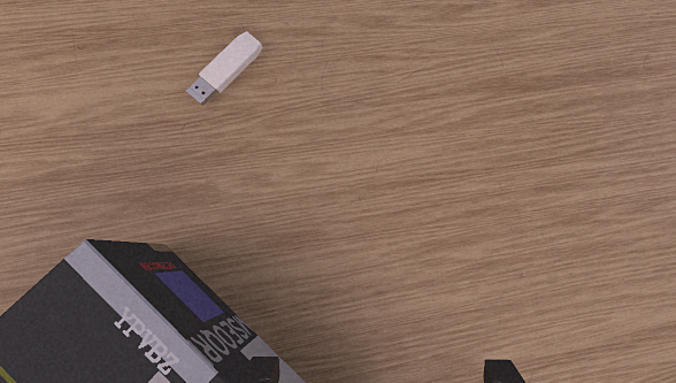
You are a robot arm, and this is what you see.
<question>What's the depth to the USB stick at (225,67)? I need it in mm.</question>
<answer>270</answer>
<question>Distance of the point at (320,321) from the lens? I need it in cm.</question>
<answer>25.7</answer>
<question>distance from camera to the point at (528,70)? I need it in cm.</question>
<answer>27.5</answer>
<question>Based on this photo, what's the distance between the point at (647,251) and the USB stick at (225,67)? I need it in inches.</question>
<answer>11.0</answer>
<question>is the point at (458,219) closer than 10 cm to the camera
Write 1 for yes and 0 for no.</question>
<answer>0</answer>
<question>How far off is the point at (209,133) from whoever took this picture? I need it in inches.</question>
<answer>10.8</answer>
